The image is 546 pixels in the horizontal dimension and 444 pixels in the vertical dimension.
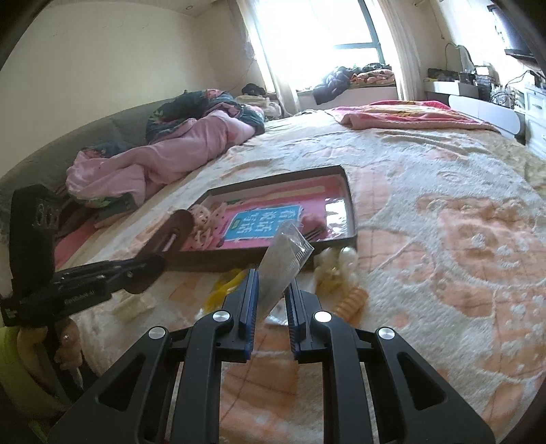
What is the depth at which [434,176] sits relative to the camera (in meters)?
0.31

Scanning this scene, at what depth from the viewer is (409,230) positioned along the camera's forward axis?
226 millimetres

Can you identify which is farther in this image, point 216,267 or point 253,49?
point 253,49

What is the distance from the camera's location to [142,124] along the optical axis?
1299mm

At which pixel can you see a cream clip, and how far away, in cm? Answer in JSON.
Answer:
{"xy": [336, 263], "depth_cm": 18.1}

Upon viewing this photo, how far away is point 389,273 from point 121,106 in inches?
81.25

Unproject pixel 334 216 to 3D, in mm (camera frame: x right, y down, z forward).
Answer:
(94, -12, 298)

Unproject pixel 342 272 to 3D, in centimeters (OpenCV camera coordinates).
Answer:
(6.4, 4.3, 17.5)

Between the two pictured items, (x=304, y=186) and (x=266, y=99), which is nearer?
(x=304, y=186)

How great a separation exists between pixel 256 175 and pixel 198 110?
1.02 m

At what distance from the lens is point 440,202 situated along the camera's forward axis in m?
0.25

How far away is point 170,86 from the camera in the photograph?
1.75 meters

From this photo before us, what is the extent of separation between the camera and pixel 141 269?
0.16 metres

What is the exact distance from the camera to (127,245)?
1.414 feet

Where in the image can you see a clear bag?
[285,260]

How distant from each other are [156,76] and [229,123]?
1.55 m

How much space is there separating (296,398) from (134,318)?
230 mm

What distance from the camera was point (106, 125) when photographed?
3.350 feet

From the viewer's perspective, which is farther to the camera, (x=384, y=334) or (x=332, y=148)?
(x=332, y=148)
